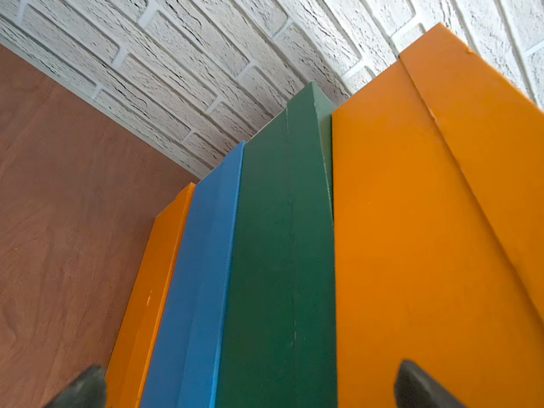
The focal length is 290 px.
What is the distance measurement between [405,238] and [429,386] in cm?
10.0

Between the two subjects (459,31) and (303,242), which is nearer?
(303,242)

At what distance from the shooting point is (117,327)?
1.316ft

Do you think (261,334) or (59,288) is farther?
(59,288)

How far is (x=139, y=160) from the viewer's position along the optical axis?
0.553 meters

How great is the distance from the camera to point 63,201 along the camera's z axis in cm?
41.8

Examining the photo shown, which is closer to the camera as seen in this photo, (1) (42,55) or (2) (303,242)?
(2) (303,242)

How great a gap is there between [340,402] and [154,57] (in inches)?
21.82

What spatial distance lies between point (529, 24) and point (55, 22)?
757 mm

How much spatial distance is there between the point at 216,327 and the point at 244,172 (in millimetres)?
178

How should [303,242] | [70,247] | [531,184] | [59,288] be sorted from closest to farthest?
[531,184] → [303,242] → [59,288] → [70,247]

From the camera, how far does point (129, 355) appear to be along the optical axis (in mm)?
339

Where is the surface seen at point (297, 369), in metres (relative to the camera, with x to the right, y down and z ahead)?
(0.015, 0.092, 0.178)

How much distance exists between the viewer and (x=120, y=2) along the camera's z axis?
0.454 m

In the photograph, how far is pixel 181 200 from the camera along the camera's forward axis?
1.529 feet

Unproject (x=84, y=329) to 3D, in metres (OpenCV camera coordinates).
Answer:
(-0.245, 0.153, 0.371)

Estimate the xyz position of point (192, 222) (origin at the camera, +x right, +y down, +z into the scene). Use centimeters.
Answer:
(-11.3, 2.5, 40.7)

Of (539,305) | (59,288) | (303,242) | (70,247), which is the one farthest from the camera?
(70,247)

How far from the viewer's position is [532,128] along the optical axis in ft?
0.502

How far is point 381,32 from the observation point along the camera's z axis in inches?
19.47

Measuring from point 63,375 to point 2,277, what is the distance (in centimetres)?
13.1

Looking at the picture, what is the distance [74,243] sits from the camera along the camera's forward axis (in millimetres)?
405

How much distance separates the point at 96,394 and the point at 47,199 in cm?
42.5
